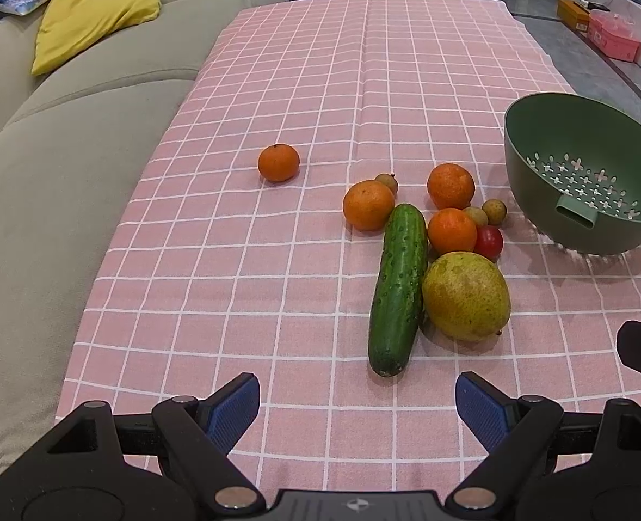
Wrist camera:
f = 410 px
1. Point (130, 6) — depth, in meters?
0.999 m.
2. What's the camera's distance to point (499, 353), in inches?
11.2 in.
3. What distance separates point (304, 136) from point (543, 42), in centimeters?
176.3 cm.
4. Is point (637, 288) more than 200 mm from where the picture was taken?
Yes.
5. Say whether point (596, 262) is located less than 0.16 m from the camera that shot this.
No.
